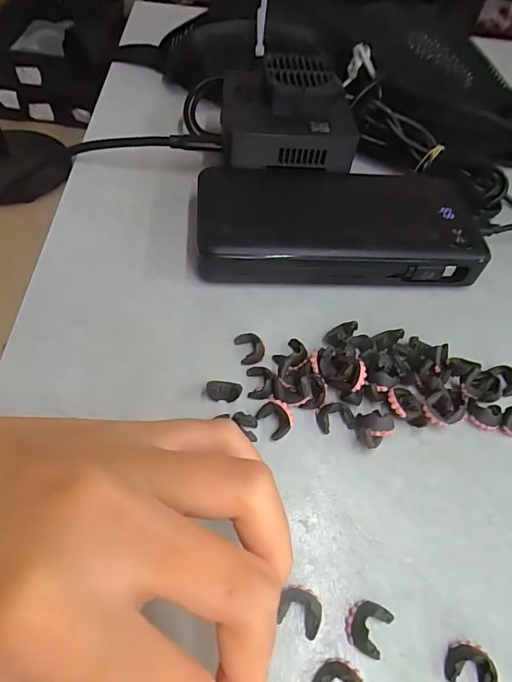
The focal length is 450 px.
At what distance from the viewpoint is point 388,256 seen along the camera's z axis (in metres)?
0.233

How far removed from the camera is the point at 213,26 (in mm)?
312

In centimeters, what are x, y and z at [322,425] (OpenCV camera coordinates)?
(2.9, 3.7, 19.8)

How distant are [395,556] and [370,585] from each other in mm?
15

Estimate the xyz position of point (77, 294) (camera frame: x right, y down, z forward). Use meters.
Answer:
(-0.090, -0.024, 0.227)

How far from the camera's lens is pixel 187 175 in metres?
0.294

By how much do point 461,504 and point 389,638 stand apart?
60 millimetres

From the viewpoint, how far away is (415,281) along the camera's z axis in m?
0.246

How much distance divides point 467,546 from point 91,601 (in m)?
0.147

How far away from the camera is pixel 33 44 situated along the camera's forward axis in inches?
70.06

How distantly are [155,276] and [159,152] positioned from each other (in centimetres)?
9.0

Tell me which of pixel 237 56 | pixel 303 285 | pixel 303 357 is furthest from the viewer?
pixel 237 56

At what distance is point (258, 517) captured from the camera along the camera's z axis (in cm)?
11.4

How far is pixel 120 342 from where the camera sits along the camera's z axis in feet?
0.703

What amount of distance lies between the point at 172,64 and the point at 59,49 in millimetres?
1763

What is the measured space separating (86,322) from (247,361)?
0.268 ft

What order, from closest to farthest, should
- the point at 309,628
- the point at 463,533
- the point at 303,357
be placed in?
the point at 309,628 → the point at 463,533 → the point at 303,357

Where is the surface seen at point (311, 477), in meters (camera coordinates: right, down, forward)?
(0.023, 0.056, 0.187)

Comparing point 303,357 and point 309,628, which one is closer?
point 309,628

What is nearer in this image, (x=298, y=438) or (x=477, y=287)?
(x=298, y=438)

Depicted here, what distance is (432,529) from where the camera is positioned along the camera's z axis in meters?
0.180

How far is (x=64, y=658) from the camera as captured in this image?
88mm

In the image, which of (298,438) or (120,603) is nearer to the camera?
(120,603)
